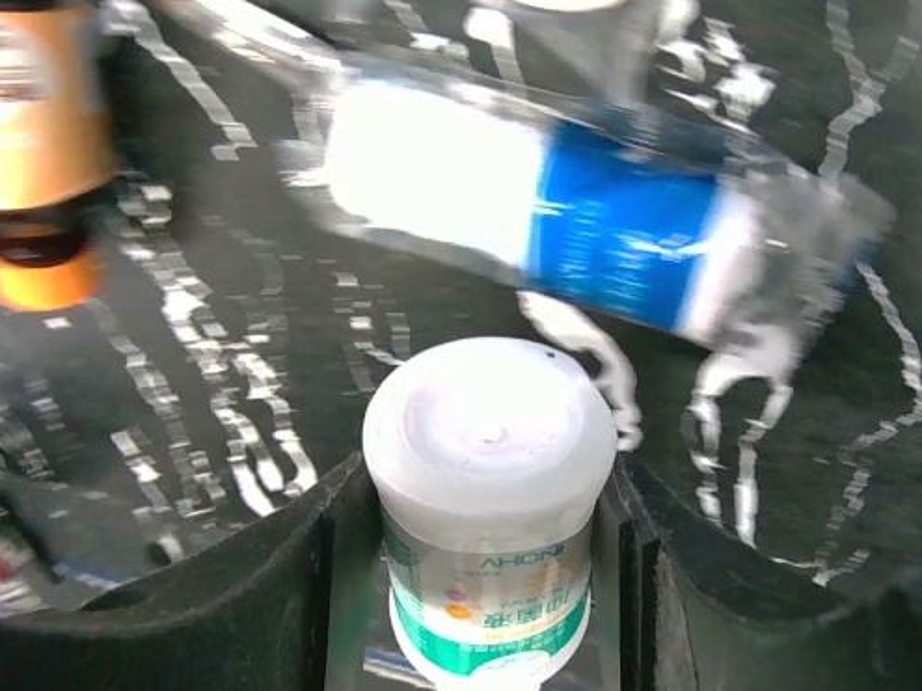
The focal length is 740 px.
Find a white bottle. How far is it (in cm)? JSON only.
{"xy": [488, 433], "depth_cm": 12.6}
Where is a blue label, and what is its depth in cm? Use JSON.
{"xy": [617, 218], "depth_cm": 13.1}
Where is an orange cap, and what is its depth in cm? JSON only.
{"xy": [58, 287], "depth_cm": 21.2}
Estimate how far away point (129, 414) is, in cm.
29.3
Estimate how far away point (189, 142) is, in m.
0.198
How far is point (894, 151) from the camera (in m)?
0.132
